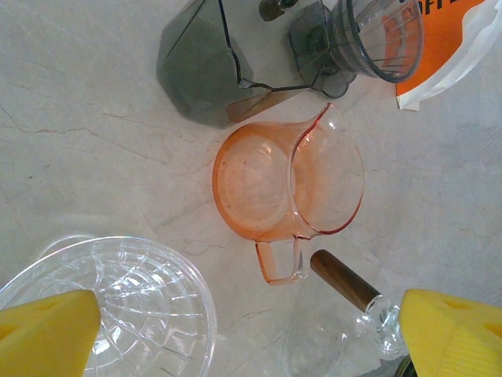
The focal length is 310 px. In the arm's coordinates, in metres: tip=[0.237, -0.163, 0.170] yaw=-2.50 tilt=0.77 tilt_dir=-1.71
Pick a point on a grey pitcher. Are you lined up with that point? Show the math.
Grey pitcher: pixel (200, 75)
Going straight down, the gripper lands at: (128, 252)
Offset right in the image ≈ 0.027 m
Offset up in the image ≈ 0.112 m
Image right, in the arm's axes = (cos(yaw), sin(yaw)) = (cos(-2.50), sin(-2.50)) = (-0.801, -0.598)
Image up, in the arm's axes = (-sin(yaw), cos(yaw)) = (0.598, -0.801)
Move = offset right × image right + offset up × image up = 0.027 × (-0.801, -0.598) + 0.112 × (0.598, -0.801) = (0.045, -0.106) m
New position = tip + move = (0.237, -0.163) + (0.045, -0.106) = (0.282, -0.269) m
Length of the move = √(0.045² + (-0.106)²) = 0.115 m
Lined up (within 0.02 m)? 0.115 ≥ 0.02, so no
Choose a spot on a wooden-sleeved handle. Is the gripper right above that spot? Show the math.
Wooden-sleeved handle: pixel (345, 279)
Going straight down, the gripper lands at: (128, 252)
Offset right in the image ≈ 0.155 m
Offset up in the image ≈ -0.027 m
Image right, in the arm's axes = (cos(yaw), sin(yaw)) = (cos(-2.50), sin(-2.50)) = (-0.801, -0.598)
Image up, in the arm's axes = (-sin(yaw), cos(yaw)) = (0.598, -0.801)
Move = offset right × image right + offset up × image up = 0.155 × (-0.801, -0.598) + (-0.027) × (0.598, -0.801) = (-0.140, -0.071) m
New position = tip + move = (0.237, -0.163) + (-0.140, -0.071) = (0.097, -0.234) m
Length of the move = √((-0.140)² + (-0.071)²) = 0.157 m
Lined up (within 0.02 m)? 0.157 ≥ 0.02, so no
